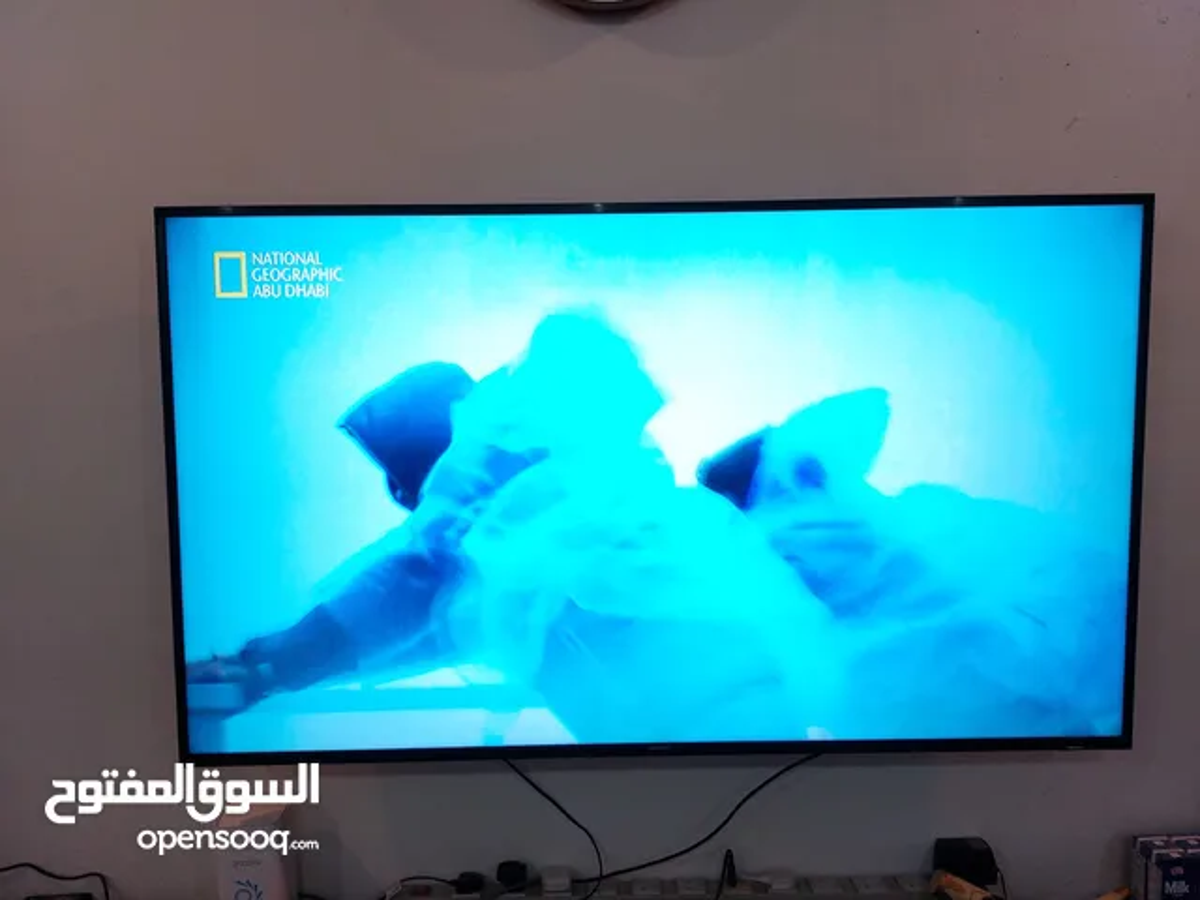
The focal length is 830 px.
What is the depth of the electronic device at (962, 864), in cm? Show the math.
Edge pixels: (931, 866), (998, 866)
Real span: about 10.1 cm
Span in the image = 998 - 931 = 67 px
Distance = focal length * real span / span in the image = 830 * 10.1 / 67 = 125.1 cm
